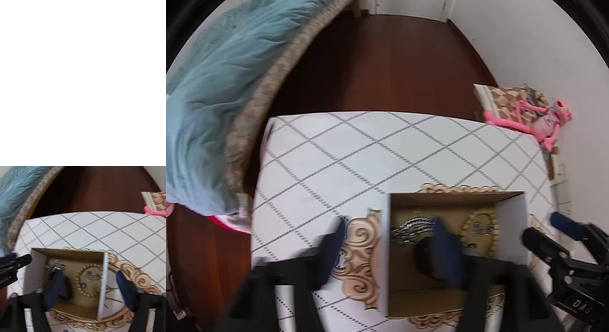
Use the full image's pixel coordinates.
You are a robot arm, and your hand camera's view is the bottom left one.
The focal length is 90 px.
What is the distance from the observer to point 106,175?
3.389ft

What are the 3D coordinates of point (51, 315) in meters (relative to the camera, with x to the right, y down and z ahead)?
(-0.092, 0.188, 0.212)

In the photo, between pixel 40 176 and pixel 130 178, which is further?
pixel 130 178

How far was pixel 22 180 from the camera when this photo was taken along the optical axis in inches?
15.84

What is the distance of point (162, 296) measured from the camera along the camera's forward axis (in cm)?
5.8

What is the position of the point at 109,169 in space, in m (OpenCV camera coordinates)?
(0.408, -1.299, 1.088)

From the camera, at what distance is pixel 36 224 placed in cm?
33.9

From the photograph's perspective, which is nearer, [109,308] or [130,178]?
[109,308]

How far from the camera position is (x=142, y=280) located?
0.602 feet

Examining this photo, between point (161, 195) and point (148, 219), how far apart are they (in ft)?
1.761

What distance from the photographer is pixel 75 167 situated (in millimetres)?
1389

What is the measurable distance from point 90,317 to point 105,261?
10.3 centimetres

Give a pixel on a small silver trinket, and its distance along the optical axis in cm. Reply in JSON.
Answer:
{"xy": [93, 275], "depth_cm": 21.9}

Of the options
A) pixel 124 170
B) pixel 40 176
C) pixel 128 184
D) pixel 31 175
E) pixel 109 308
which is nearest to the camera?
pixel 109 308

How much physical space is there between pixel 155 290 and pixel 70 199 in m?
1.127

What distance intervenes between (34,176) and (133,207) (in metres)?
0.891

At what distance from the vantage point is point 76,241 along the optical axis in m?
0.264

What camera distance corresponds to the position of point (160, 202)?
1.431 ft

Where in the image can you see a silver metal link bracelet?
[55, 267]

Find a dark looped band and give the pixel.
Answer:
[68, 287]
